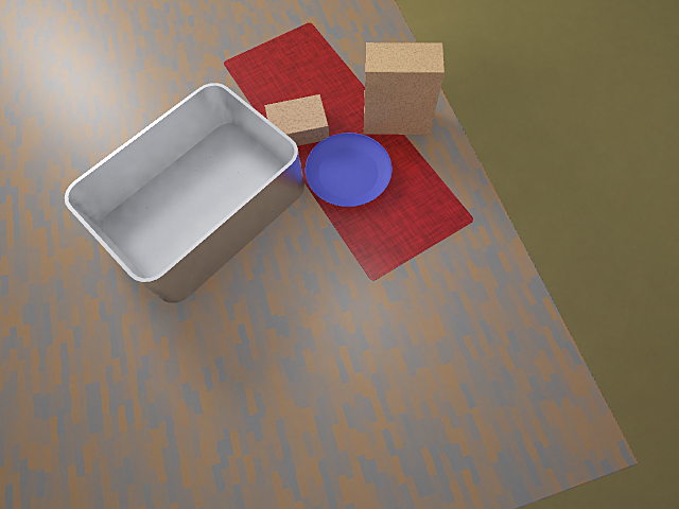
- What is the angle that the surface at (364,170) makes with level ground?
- Approx. 0°
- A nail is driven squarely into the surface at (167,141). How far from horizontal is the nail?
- Approx. 0°
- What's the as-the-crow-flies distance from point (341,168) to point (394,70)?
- Approx. 19.2 cm
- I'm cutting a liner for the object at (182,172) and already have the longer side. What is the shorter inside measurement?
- Approx. 21.7 cm
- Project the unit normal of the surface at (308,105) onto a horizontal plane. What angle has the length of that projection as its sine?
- Approx. 0°
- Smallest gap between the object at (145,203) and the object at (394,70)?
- Approx. 14.8 cm
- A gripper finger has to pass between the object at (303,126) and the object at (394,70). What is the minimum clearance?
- Approx. 6.5 cm
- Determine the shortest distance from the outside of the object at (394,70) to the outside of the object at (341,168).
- Approx. 1.4 cm
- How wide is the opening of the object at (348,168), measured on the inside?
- Approx. 15.2 cm
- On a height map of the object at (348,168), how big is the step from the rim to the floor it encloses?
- Approx. 1.4 cm
